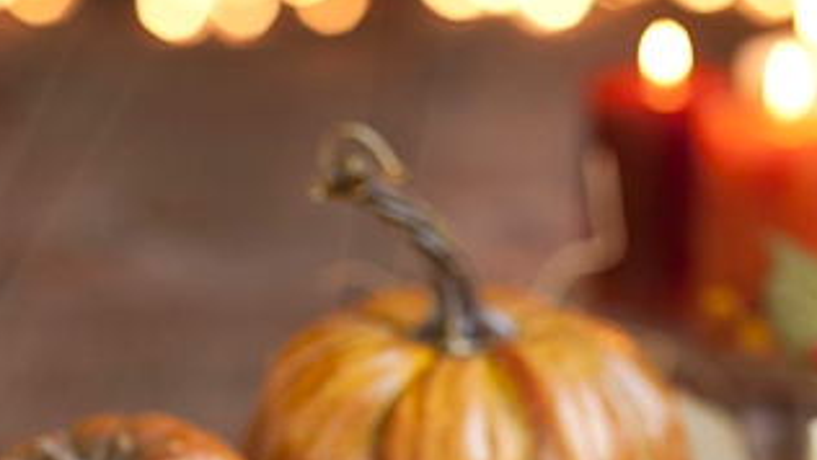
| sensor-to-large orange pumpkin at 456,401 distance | 870 mm. |
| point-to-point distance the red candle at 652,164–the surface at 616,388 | 246 mm. |
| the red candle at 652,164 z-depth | 1119 mm. |
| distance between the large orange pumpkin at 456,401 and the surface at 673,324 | 268 mm. |
